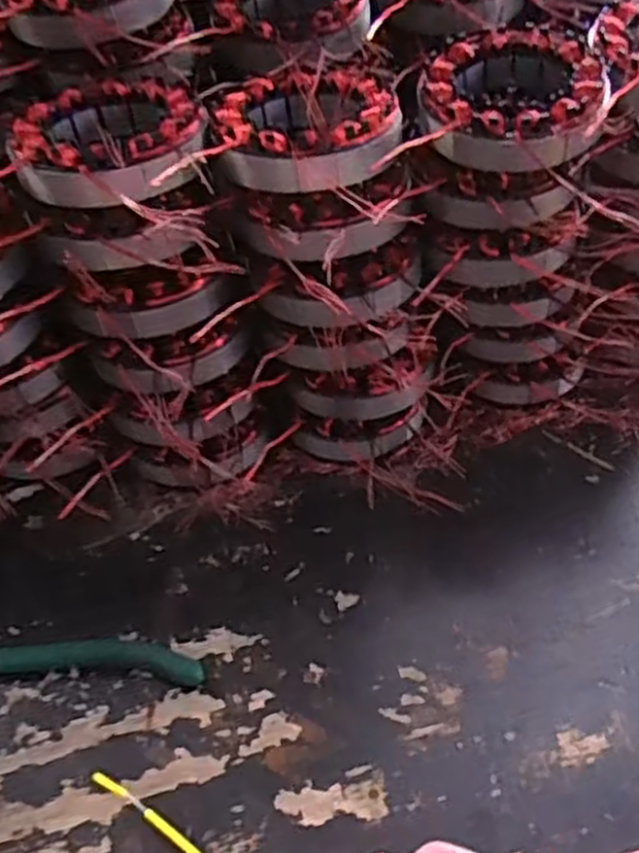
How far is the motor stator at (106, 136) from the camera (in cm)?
35.1
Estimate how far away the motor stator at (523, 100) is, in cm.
37.2
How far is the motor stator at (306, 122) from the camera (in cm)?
36.2
